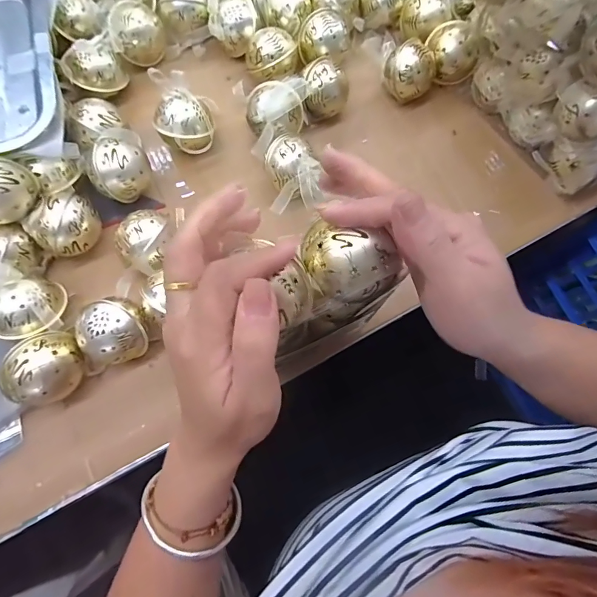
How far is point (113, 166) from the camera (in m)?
0.346
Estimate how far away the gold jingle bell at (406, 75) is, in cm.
42.6
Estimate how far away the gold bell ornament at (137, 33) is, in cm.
42.5
